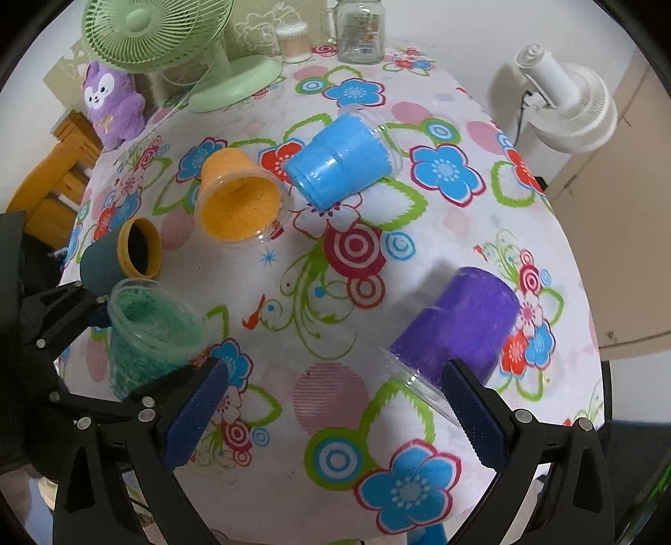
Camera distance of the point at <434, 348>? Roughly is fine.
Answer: About 13 cm.
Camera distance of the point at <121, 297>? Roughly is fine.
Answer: About 12 cm.
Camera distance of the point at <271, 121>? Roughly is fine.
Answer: About 27 cm.
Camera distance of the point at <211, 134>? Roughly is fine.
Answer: About 28 cm.
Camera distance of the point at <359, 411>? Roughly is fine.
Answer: About 18 cm.
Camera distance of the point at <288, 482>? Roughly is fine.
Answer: About 16 cm.
